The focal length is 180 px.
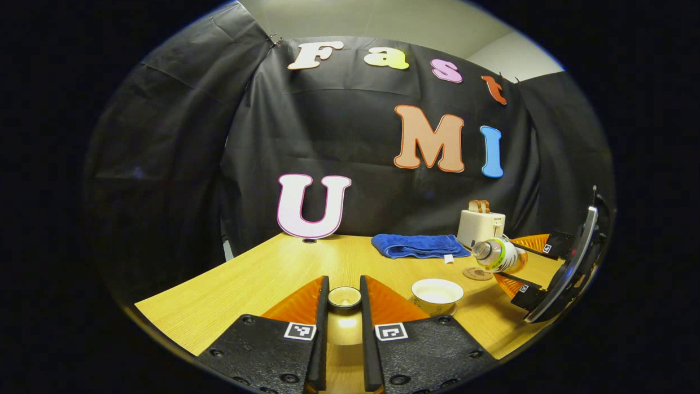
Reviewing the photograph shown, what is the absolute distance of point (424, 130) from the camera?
2.255ft

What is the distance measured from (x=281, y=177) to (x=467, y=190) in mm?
834

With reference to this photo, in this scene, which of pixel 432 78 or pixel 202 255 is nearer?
pixel 202 255

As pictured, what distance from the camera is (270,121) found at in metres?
0.674

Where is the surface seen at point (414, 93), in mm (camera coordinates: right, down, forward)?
(299, -543, 674)

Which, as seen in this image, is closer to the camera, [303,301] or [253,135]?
[303,301]

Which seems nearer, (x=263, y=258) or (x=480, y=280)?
(x=480, y=280)

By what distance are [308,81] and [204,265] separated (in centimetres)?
102.5

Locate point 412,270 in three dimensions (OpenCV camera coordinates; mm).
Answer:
(164, 214, 413)

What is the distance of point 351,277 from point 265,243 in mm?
340

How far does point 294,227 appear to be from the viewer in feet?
2.205

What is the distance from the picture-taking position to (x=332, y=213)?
0.720m

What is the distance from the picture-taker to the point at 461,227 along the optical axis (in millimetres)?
672

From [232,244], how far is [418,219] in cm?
83.5

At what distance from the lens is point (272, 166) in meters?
0.704

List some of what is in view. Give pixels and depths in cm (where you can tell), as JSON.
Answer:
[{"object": "bottle", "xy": [498, 254]}, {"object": "lid", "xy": [344, 297]}, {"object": "cup", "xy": [437, 293]}, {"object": "table", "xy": [250, 279], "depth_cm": 28.7}]

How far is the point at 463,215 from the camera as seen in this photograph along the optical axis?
0.674 m

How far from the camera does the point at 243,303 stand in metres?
0.201
